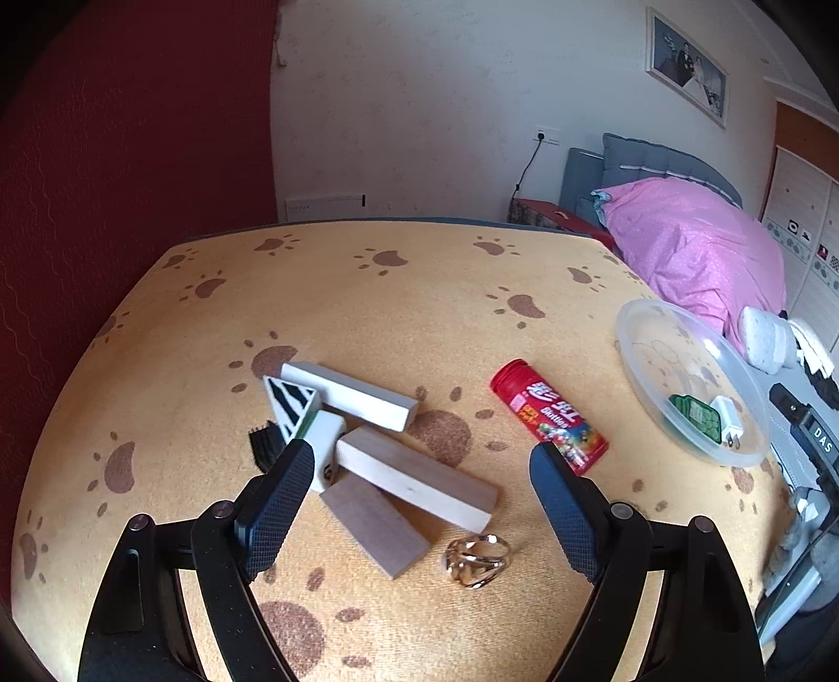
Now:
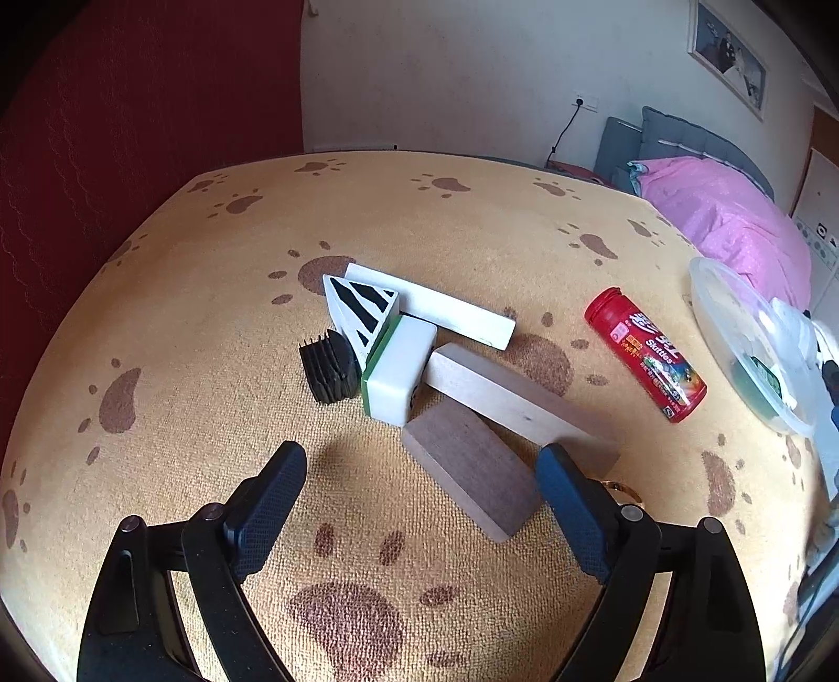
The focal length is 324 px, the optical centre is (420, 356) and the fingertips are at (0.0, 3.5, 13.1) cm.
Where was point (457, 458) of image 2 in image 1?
[355, 518]
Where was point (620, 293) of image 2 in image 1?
[523, 364]
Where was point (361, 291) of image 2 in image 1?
[290, 390]
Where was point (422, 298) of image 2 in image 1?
[337, 392]
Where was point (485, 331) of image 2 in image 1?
[384, 419]
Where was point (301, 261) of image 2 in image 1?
[254, 351]
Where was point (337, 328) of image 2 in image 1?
[274, 419]
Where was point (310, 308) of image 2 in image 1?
[260, 396]
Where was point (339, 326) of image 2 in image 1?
[275, 418]
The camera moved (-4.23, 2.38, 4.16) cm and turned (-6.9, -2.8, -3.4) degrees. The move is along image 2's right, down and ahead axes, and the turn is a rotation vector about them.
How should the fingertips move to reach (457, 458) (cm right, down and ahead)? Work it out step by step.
In image 1: (355, 518)
Lens distortion: too large to triangulate
Estimated depth ≈ 11.5 cm
Right of the camera ≈ 1.4 cm
Down from the camera ≈ 3.8 cm
From the fingertips = (right, down, depth) - fingertips = (1.4, 3.8, 11.5) - (0.0, 3.5, 13.1) = (1.4, 0.3, -1.6) cm
Between the fingers? yes
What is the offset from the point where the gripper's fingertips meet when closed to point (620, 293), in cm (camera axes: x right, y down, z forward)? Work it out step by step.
In image 1: (523, 364)
Lens distortion: too large to triangulate
Estimated depth ≈ 17.2 cm
Right of the camera ≈ 12.4 cm
Down from the camera ≈ -3.9 cm
From the fingertips = (right, down, depth) - fingertips = (12.4, -3.9, 17.2) - (0.0, 3.5, 13.1) = (12.4, -7.4, 4.1) cm
Between the fingers? no
